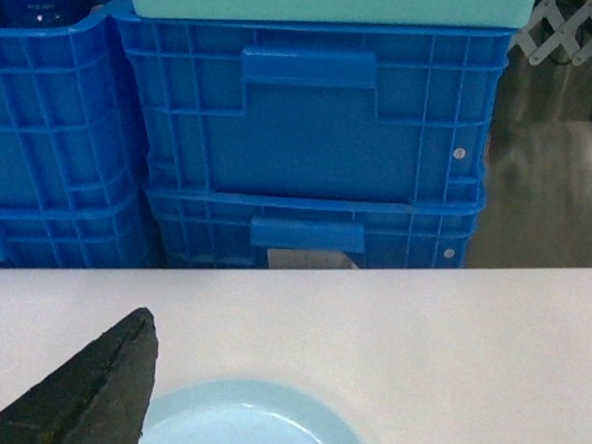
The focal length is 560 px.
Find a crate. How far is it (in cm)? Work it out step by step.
Location: (209, 230)
Edge pixels: (160, 226), (467, 239)
Span in pixels = sqrt((467 - 160)**2 + (239 - 226)**2) = 307 px
Physical span ~ 29.2 cm
Depth = focal length * physical span / span in pixels = 560 * 29.2 / 307 = 53.3 cm
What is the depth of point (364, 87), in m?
0.433
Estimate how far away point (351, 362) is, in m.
0.412
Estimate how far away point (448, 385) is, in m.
0.398
